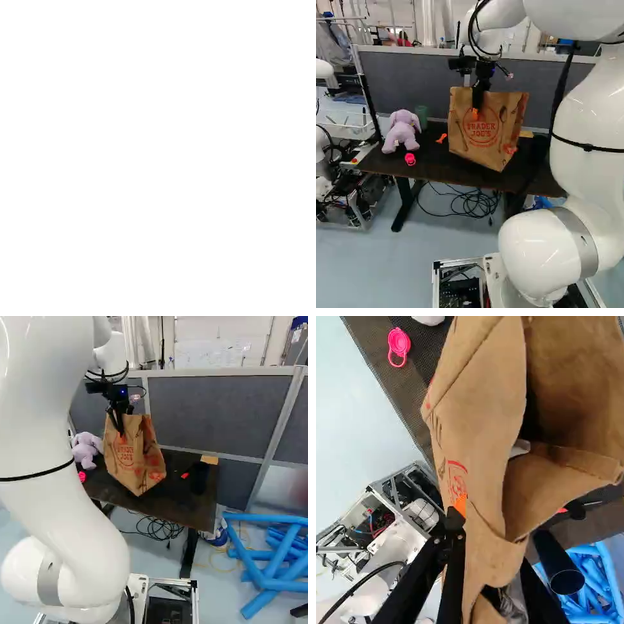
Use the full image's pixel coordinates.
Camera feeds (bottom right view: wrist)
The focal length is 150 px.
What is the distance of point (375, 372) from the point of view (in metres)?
0.435

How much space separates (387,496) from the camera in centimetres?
66.7

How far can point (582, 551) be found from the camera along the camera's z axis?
1072mm

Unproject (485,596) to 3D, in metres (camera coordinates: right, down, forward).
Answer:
(0.009, 0.072, 0.084)

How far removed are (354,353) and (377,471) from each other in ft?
2.572

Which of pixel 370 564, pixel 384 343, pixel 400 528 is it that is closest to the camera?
pixel 384 343

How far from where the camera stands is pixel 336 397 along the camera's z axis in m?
1.056

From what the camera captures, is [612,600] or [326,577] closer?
[612,600]

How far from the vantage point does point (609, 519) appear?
49.7cm

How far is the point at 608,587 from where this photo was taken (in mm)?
1136

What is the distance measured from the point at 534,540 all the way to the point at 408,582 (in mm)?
540

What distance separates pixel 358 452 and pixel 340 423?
0.232 metres

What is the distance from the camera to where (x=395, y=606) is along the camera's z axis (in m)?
0.078

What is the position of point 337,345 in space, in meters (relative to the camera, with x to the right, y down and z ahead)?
(-0.851, -0.798, 0.975)

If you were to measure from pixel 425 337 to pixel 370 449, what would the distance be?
979 millimetres

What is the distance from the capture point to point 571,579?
15.60 inches

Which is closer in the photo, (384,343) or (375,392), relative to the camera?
(384,343)

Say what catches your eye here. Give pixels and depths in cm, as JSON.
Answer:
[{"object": "black cylinder", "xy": [559, 566], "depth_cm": 37.9}]
